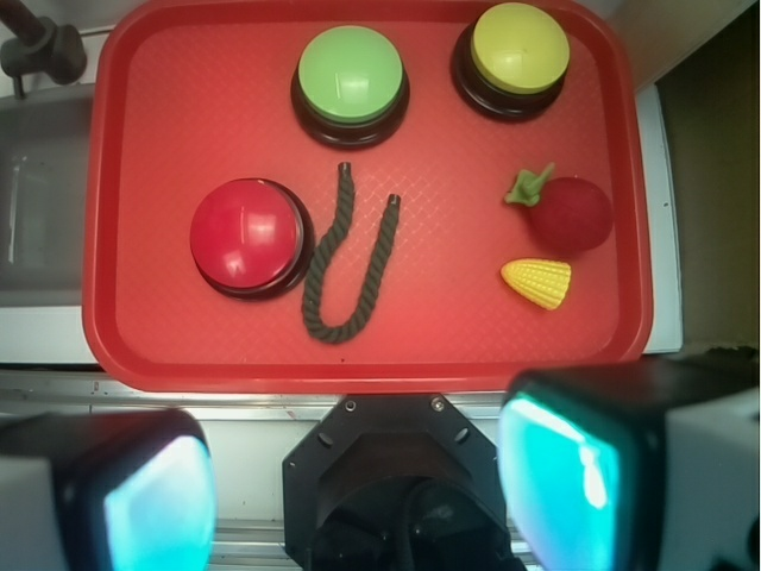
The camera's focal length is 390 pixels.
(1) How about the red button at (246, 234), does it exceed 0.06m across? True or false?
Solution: True
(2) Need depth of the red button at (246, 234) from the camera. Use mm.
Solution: 252mm
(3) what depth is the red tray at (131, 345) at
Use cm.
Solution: 28.0cm
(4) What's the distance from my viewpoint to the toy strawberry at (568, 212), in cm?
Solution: 25.9cm
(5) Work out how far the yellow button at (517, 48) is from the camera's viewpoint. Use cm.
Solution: 25.9cm
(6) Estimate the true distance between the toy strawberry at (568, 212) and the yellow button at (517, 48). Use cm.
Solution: 11.9cm
